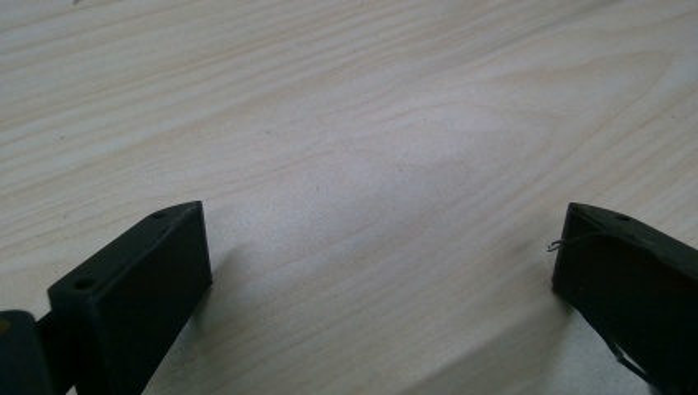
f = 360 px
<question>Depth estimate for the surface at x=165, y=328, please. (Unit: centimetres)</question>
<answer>7.1 cm</answer>
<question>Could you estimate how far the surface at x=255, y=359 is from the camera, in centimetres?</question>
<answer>9.3 cm</answer>
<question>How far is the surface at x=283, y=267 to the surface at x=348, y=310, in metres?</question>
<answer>0.022 m</answer>
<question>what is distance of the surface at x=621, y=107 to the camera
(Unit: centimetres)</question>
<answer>12.6 cm</answer>
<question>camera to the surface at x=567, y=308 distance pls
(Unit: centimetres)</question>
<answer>9.8 cm</answer>
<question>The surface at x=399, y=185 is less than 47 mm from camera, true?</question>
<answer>No</answer>
